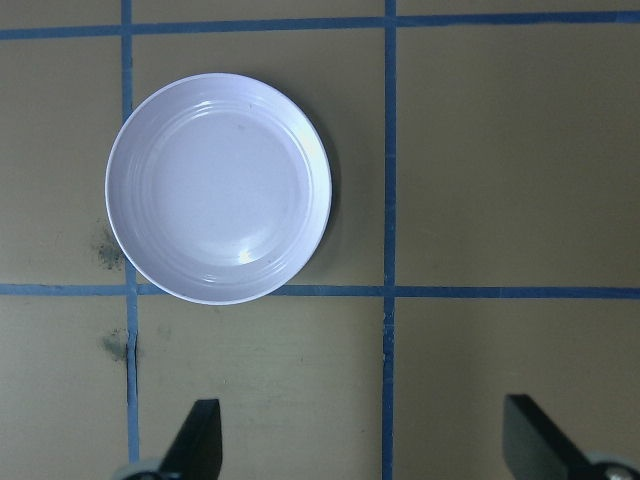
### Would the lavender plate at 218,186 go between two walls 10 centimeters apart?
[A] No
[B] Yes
[A] No

